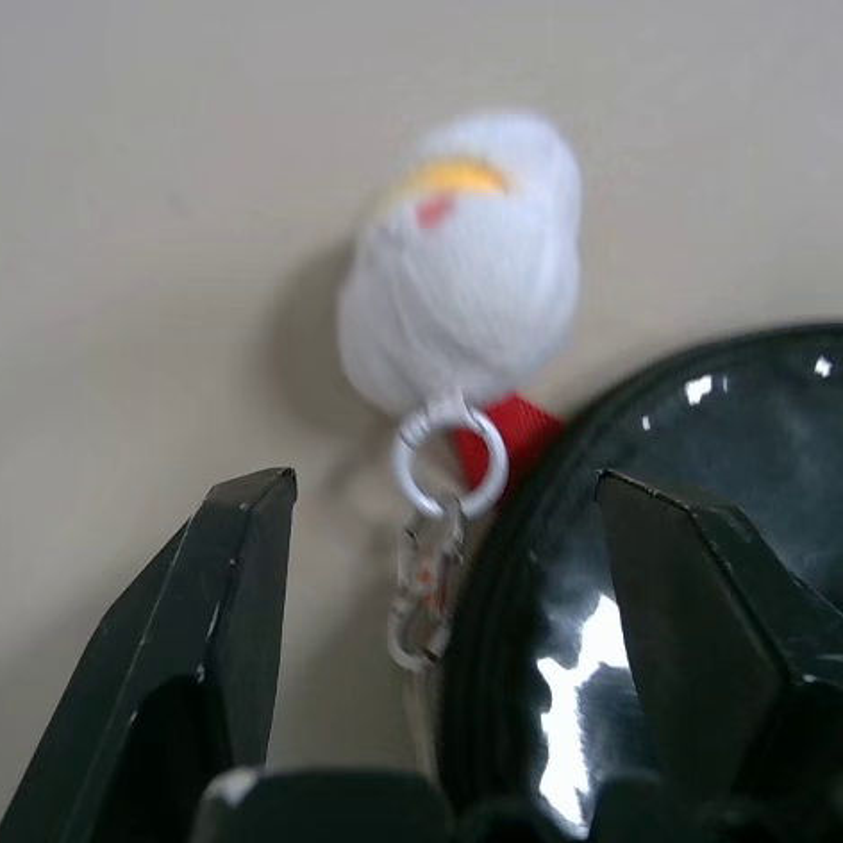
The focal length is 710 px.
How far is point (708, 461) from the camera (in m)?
0.141
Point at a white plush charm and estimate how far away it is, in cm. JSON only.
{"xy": [461, 290], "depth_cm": 12.3}
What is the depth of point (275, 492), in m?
0.101
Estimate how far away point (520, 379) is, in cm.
13.3
